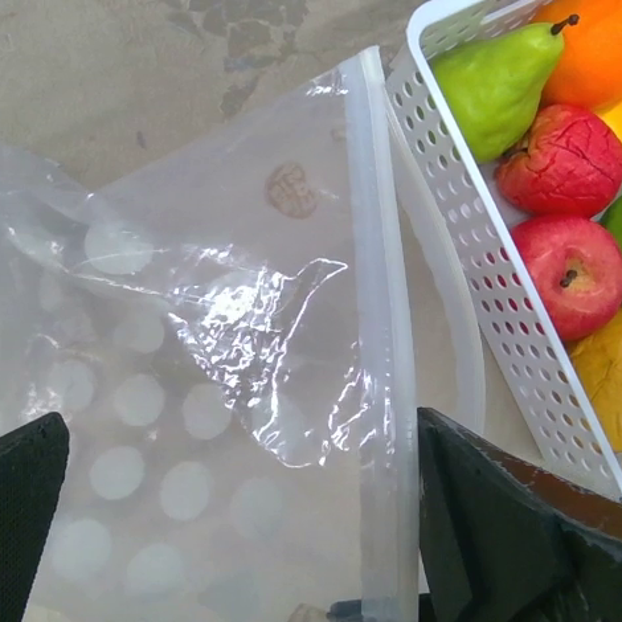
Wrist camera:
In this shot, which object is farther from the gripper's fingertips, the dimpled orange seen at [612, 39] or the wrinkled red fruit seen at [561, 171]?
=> the dimpled orange
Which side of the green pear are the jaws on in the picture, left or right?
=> left
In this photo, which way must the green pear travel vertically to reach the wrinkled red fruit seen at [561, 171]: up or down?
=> down
